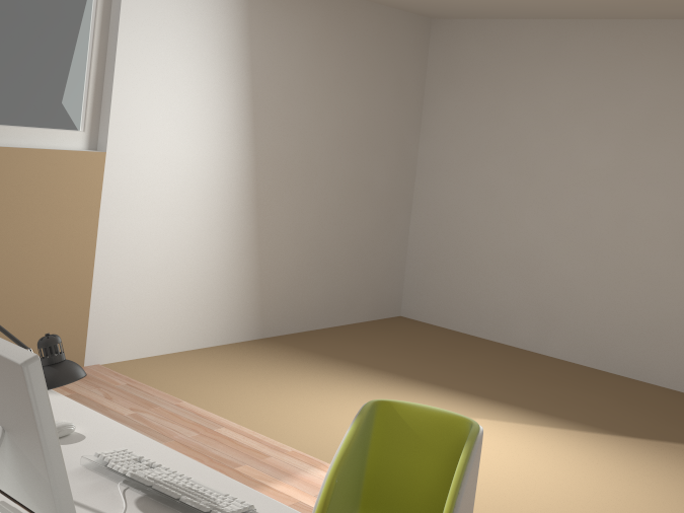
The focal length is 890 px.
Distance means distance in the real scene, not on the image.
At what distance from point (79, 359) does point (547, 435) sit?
2.77m

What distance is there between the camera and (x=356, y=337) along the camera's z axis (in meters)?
7.06

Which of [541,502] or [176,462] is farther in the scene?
[541,502]

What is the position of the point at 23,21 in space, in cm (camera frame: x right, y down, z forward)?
(-179, -131, 483)

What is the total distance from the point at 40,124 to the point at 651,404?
429cm

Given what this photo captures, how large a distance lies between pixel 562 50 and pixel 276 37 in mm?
2317

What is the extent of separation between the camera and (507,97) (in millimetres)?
7253

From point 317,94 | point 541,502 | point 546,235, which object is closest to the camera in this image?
point 541,502

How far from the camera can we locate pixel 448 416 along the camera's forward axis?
8.83 feet

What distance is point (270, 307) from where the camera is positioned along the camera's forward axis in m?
6.69

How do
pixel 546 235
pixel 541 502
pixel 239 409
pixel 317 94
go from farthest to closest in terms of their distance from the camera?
1. pixel 546 235
2. pixel 317 94
3. pixel 239 409
4. pixel 541 502

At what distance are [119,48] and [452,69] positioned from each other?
330cm

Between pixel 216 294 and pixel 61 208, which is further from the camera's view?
pixel 216 294

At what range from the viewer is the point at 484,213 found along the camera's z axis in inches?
293

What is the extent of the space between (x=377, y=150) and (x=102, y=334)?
2.87 metres

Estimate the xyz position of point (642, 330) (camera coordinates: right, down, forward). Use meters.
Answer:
(2.18, 0.52, 6.69)

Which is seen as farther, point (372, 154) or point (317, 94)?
point (372, 154)

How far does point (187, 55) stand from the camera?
563cm

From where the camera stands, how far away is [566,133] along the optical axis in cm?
695

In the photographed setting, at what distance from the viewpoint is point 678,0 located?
18.4 ft

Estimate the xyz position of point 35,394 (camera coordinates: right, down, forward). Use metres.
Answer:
(-0.57, 0.25, 1.69)

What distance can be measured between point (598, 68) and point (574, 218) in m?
1.17

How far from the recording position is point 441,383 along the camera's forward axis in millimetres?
6043
